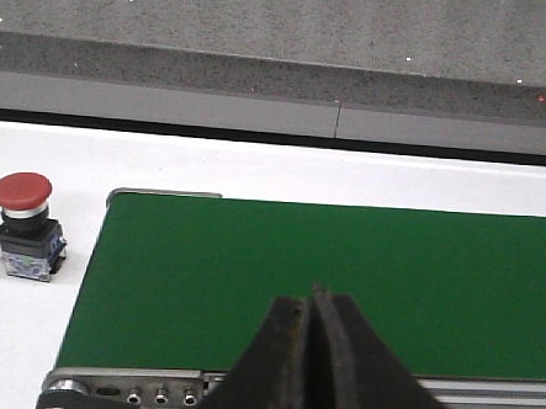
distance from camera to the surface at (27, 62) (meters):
0.59
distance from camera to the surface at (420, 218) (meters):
0.44
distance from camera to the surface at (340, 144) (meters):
0.63
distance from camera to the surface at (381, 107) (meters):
0.60
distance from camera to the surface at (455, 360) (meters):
0.34
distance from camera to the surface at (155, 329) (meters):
0.34
